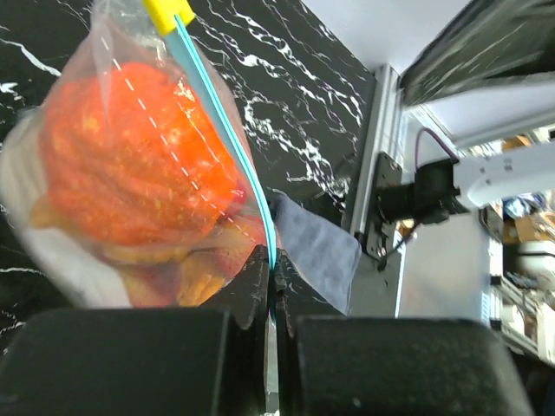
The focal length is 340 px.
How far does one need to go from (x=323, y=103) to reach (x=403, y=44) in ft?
0.835

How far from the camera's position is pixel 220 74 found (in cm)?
43.4

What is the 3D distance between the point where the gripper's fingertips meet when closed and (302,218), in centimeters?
29.2

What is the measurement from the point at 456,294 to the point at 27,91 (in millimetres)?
800

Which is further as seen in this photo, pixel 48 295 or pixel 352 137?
pixel 352 137

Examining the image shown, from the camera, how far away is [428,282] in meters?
0.665

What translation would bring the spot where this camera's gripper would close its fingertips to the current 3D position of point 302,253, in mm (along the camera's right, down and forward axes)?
(32, 36, 291)

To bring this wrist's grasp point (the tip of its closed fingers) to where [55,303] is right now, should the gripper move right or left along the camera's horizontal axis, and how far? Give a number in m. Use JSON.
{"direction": "left", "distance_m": 0.190}

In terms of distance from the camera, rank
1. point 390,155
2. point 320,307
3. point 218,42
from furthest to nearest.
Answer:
point 390,155, point 218,42, point 320,307

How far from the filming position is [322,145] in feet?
1.754

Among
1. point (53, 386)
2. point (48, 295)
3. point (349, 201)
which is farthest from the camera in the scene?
point (349, 201)

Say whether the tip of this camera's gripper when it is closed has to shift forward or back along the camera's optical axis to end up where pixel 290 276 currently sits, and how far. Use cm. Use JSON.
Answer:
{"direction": "back", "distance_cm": 4.3}

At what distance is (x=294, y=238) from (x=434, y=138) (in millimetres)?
524

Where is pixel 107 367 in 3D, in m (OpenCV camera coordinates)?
(-0.015, 0.014, 0.030)

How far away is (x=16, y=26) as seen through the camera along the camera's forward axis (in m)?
0.301

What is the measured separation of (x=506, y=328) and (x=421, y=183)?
0.577m

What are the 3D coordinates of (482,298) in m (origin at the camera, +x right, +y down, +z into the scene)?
(0.489, 0.210, 0.803)

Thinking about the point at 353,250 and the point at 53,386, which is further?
the point at 353,250

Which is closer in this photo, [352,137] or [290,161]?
[290,161]

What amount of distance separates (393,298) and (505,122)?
1.711 ft

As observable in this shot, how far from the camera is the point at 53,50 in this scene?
31.7 centimetres

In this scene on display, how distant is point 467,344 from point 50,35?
1.347ft

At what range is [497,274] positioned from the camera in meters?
0.859

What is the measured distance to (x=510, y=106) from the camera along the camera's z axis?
2.402 feet

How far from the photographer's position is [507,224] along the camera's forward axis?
316.7cm

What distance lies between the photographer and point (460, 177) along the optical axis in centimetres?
46.8

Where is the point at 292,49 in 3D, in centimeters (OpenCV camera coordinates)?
(2.2, -25.2, 52.6)
